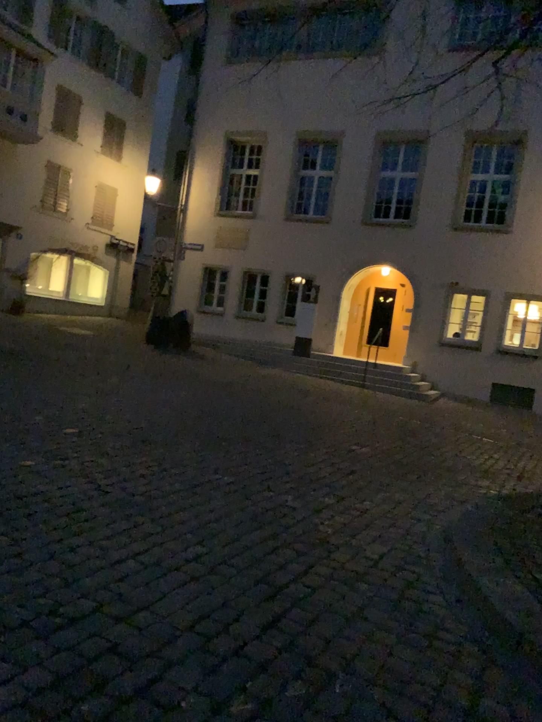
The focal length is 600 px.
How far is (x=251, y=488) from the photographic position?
182 inches

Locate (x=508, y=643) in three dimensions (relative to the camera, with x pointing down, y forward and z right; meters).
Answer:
(1.30, 2.68, 1.06)

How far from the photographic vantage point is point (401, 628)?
2.74 metres

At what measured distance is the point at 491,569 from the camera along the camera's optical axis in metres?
3.44

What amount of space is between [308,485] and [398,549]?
4.37ft

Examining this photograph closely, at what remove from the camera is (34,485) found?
383 centimetres

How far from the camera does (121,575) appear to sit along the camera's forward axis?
283cm

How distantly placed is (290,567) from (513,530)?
5.68 ft

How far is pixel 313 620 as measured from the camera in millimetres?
2705

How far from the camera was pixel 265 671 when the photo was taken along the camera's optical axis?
227 centimetres

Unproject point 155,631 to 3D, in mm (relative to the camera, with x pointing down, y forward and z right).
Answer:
(1116, 2400, -459)

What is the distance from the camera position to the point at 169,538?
336 cm

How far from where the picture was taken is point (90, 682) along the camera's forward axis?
6.67 ft

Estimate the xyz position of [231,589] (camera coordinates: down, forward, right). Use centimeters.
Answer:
(113, 288, -18)
